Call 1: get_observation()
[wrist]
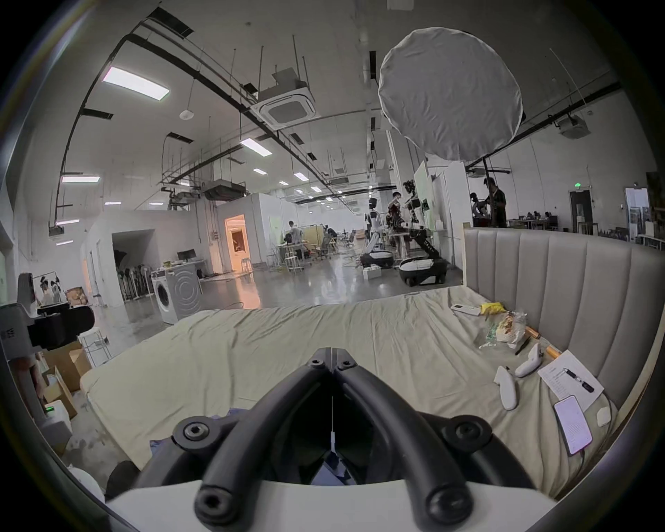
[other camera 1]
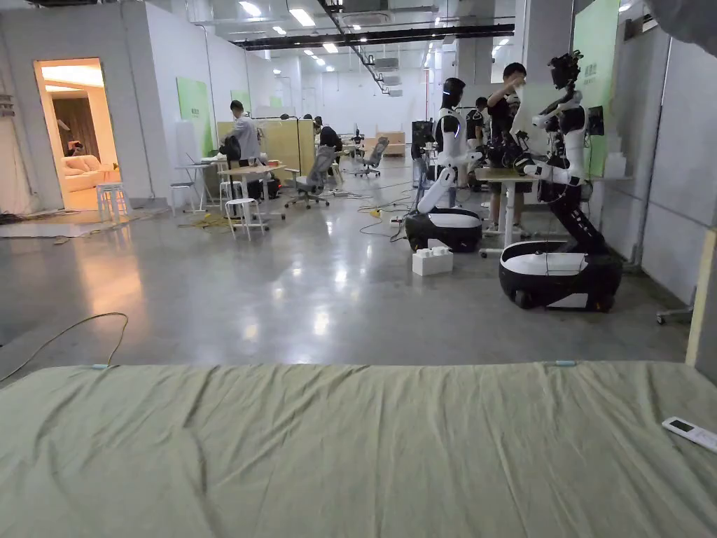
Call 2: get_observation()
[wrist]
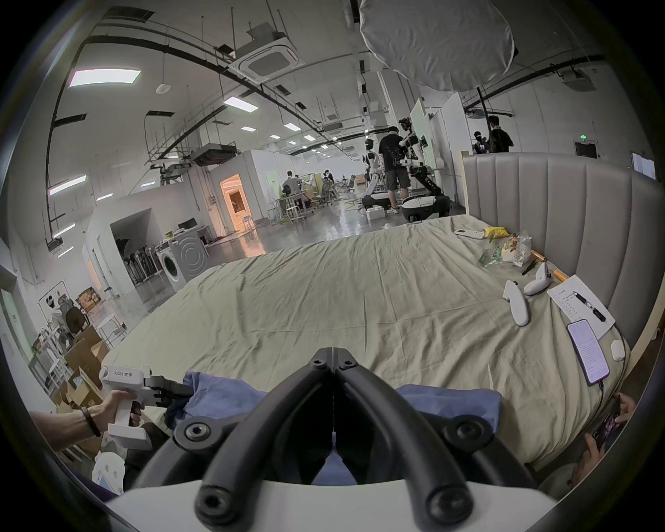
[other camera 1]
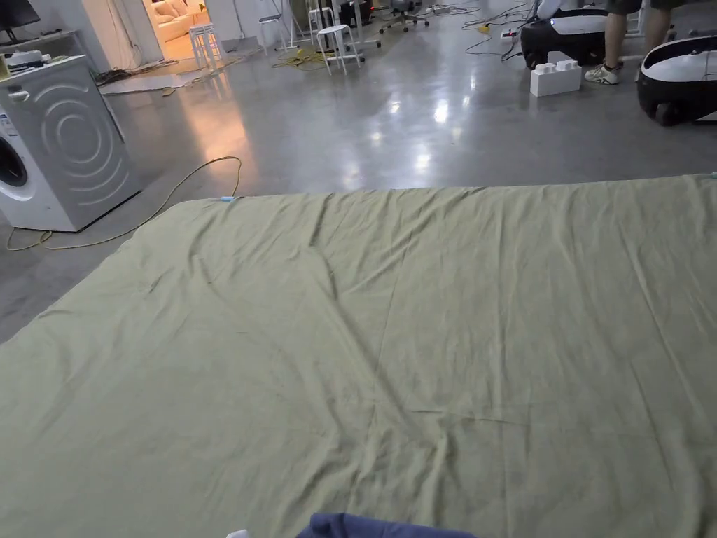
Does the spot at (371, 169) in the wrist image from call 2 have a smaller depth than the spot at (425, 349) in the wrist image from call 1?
No
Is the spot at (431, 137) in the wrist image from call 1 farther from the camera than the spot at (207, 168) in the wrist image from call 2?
No
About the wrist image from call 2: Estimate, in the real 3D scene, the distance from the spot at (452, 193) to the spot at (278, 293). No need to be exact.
About 12 ft
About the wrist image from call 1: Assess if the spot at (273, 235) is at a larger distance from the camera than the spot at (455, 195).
Yes
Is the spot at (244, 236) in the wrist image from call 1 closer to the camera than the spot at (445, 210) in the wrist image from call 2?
No
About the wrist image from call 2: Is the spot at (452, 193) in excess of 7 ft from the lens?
Yes
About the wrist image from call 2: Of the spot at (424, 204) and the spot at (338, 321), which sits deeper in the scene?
The spot at (424, 204)
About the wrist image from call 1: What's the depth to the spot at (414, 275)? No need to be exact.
About 9 ft
